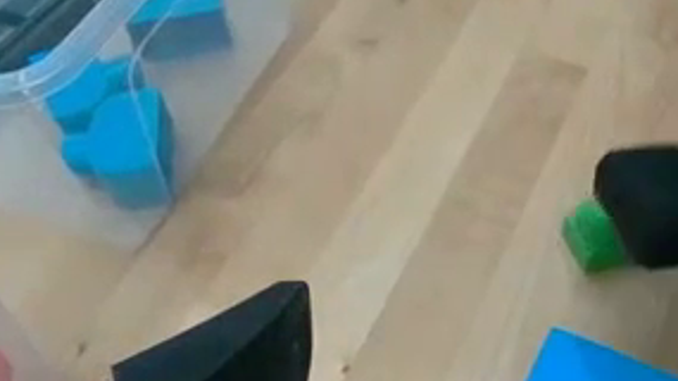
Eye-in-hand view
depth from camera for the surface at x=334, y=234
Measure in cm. 45.4 cm
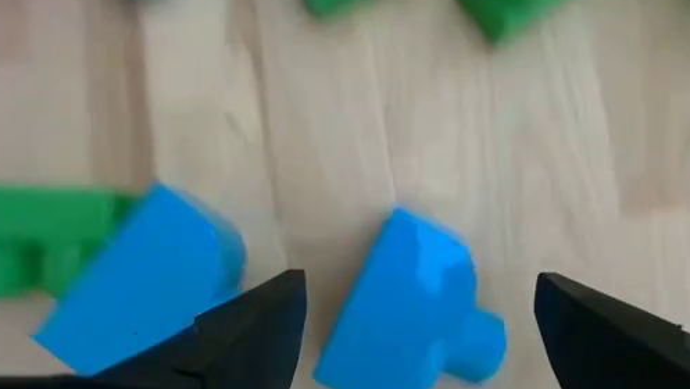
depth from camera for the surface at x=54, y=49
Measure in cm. 19.9 cm
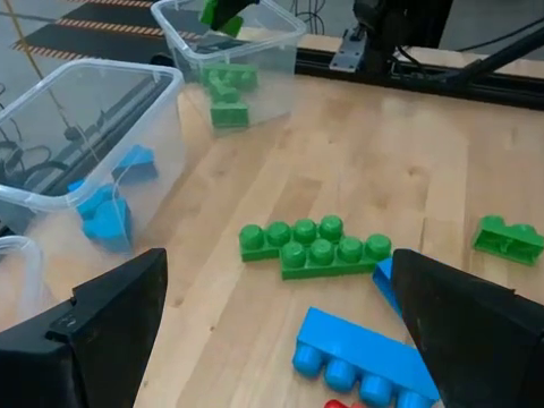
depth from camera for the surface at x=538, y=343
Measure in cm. 6.2 cm
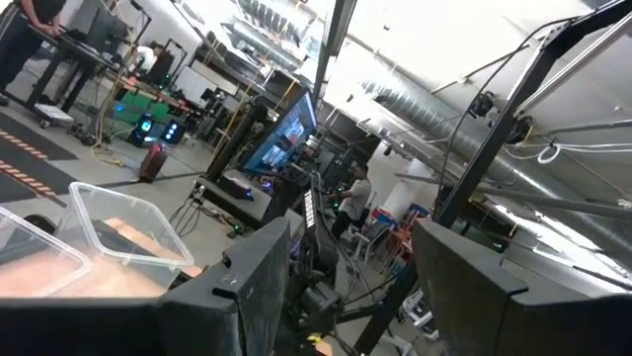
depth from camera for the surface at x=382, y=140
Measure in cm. 554.4 cm
